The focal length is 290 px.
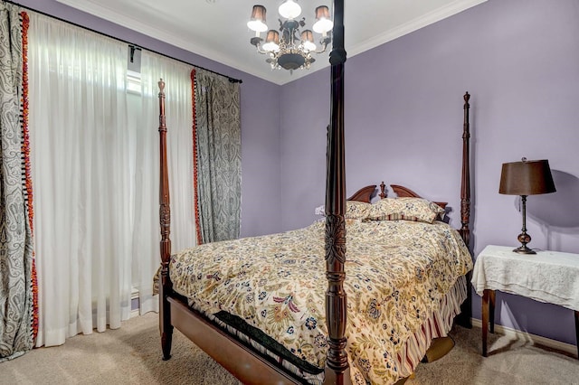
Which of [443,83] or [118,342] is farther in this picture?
[443,83]

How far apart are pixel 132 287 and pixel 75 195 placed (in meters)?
1.03

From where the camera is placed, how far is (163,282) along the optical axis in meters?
2.05

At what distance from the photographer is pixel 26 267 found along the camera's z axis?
2176 mm

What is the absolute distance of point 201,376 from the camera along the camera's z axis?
6.15 feet

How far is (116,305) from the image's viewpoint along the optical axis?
2.60 metres

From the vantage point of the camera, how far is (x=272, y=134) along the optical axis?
4.31 metres

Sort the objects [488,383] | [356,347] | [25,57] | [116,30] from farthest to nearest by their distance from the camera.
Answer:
[116,30], [25,57], [488,383], [356,347]

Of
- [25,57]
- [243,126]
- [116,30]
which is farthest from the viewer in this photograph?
[243,126]

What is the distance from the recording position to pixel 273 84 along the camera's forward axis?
14.2ft

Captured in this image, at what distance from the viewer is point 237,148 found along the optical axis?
3.69 m

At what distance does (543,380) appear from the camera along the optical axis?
179 cm

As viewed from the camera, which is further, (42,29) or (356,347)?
(42,29)

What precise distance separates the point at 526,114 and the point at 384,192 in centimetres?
138

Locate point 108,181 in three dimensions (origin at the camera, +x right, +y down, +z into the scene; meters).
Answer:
(-1.67, -0.10, 2.65)

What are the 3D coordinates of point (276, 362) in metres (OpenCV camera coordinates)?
(-0.06, 0.76, 1.28)

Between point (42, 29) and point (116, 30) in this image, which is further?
point (116, 30)

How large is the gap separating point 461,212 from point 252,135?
8.82 feet

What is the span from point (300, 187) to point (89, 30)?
2.84 m

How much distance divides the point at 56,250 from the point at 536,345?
388cm

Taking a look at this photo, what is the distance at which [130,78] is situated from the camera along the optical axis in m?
2.86

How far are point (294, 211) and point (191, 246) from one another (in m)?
1.58

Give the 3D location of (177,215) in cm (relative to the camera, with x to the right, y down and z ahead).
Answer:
(-121, 25, 314)
